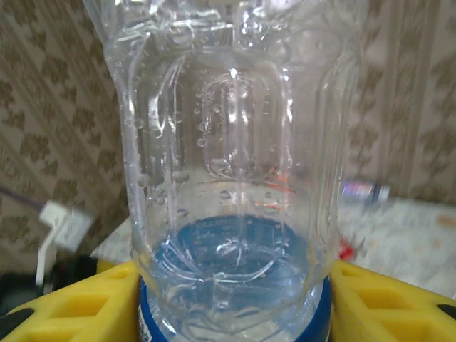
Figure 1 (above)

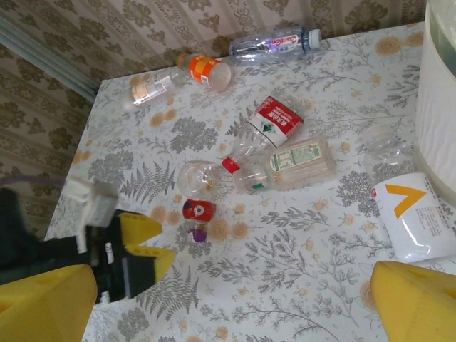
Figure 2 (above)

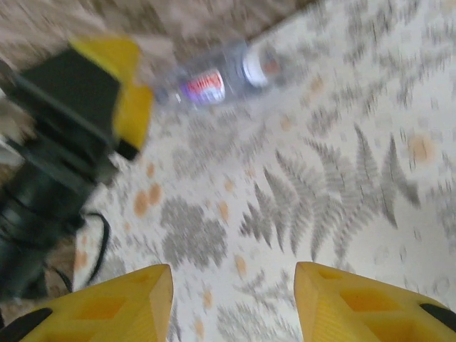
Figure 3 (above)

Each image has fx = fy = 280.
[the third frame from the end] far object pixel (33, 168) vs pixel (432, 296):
Pixel (33, 168)
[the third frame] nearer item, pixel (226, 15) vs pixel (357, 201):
Pixel (357, 201)
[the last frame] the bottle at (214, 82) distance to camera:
27.1cm
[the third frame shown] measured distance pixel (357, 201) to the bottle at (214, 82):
16.9cm
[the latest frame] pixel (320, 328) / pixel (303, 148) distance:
18.5cm
